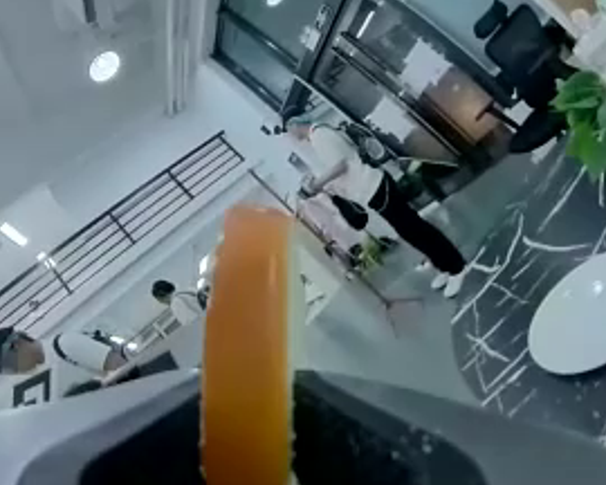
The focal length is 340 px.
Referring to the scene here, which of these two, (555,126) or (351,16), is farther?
(351,16)

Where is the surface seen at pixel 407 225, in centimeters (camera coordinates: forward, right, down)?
(214.8, 66.3, -10.1)

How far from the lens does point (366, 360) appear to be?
2.498 m

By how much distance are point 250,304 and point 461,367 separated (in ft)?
1.483

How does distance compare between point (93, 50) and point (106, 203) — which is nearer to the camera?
point (93, 50)

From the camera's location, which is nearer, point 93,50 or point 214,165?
point 93,50

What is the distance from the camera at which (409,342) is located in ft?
7.225

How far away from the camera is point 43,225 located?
14.583ft

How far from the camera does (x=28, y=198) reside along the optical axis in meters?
4.515

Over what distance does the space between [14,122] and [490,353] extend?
574.8 cm

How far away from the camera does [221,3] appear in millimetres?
4288

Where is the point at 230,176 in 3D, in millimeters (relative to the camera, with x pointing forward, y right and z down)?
(5416, -1191, -1088)

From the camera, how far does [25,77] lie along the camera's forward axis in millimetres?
3351

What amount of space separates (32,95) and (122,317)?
3.509m

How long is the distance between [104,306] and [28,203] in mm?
2271

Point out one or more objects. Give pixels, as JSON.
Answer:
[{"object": "plate", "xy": [595, 310]}]

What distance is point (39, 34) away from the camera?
3093 mm

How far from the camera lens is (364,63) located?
12.637 feet
